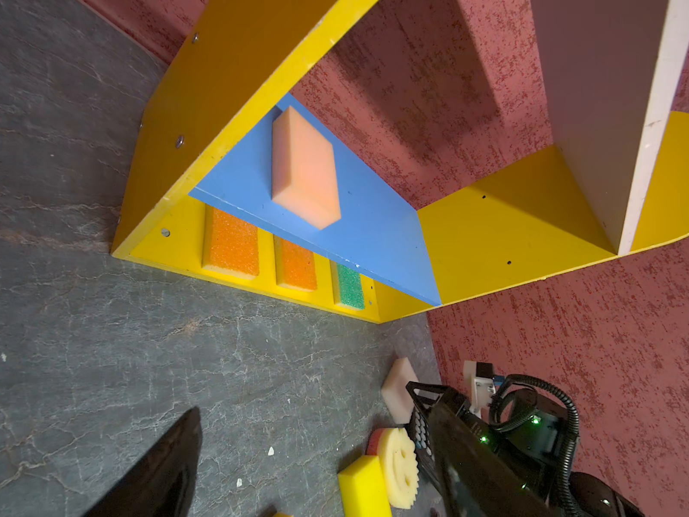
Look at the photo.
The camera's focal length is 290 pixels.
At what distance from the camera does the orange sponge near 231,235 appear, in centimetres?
approx. 36.9 cm
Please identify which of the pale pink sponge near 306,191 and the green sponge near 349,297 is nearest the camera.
the pale pink sponge
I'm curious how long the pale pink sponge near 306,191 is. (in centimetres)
approx. 11.2 cm
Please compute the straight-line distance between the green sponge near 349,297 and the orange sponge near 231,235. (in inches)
approx. 9.8 in
